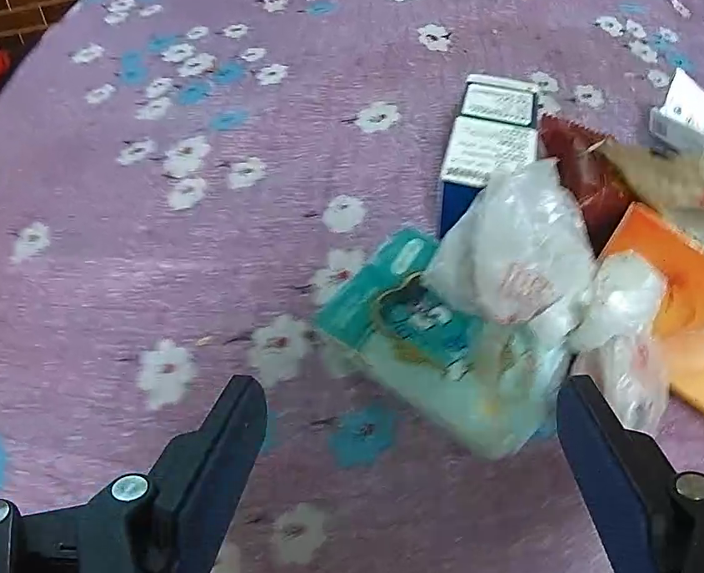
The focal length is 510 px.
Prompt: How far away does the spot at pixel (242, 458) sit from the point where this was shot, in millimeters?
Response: 100 millimeters

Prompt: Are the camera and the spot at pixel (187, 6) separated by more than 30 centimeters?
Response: yes

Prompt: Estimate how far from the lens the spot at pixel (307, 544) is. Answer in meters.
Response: 0.145 meters

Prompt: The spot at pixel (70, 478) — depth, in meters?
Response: 0.157 meters

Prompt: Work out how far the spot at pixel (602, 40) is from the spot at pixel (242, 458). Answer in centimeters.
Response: 35.5 centimeters

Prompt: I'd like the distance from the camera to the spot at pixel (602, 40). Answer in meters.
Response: 0.304 meters

